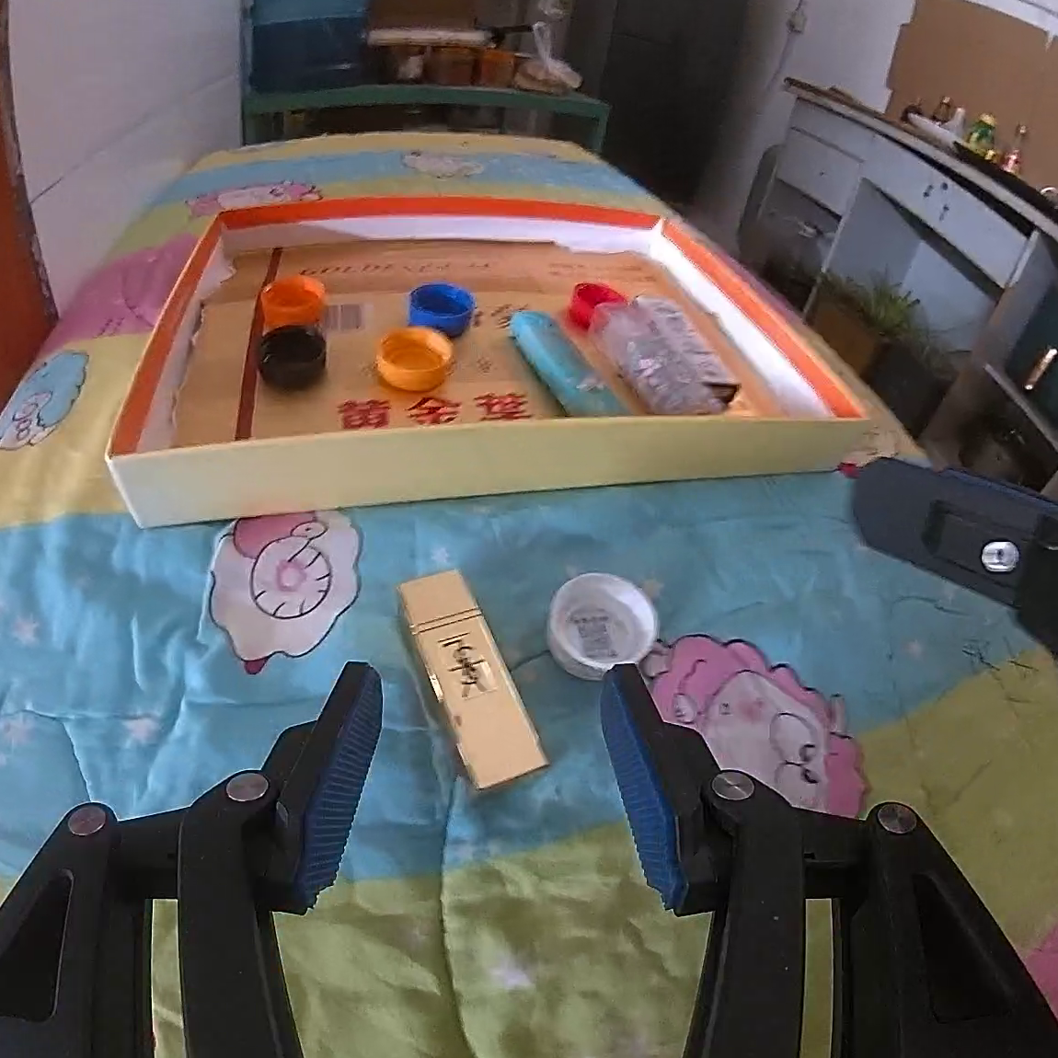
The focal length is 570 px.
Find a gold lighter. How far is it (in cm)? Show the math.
Pixel: (470, 679)
Opposite edges: (431, 693), (504, 663)
Size in pixels = √((504 - 431)² + (693 - 663)²) = 79 px
Physical size ≈ 1.9 cm
Depth = focal length × physical size / size in pixels = 570 × 1.9 / 79 = 13.7 cm
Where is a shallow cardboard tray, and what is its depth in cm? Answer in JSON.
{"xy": [470, 474], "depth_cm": 18.4}
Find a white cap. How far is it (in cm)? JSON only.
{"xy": [602, 625], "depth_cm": 16.0}
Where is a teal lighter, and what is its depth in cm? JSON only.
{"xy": [562, 363], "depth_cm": 23.0}
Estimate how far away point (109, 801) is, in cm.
11.2
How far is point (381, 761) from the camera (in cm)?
13.5
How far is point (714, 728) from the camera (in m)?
0.15
